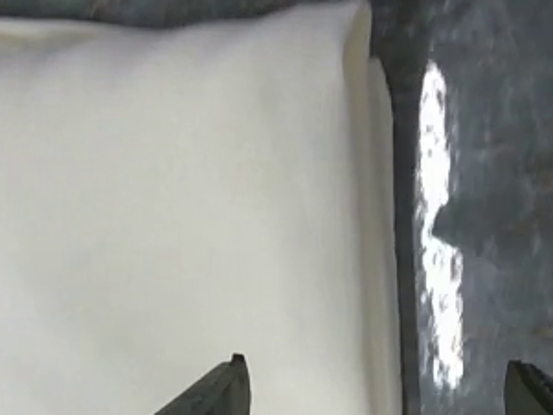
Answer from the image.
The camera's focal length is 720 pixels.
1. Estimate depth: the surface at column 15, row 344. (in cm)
Approximately 28.9 cm.
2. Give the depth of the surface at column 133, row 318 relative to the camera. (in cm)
Approximately 24.6 cm.
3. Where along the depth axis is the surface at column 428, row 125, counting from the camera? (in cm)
Approximately 18.2 cm.
